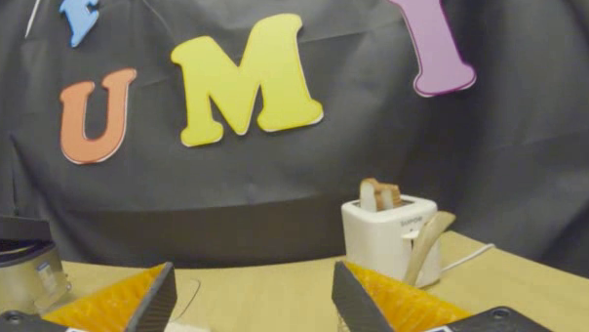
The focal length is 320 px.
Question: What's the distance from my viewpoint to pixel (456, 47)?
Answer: ~24.6 inches

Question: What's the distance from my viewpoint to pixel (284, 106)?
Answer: ~27.6 inches

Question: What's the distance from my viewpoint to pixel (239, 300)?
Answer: ~21.4 inches

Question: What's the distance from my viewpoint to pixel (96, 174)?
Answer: ~31.3 inches

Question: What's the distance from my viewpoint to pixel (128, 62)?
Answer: ~32.0 inches

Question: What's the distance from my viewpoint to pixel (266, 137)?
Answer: ~28.1 inches

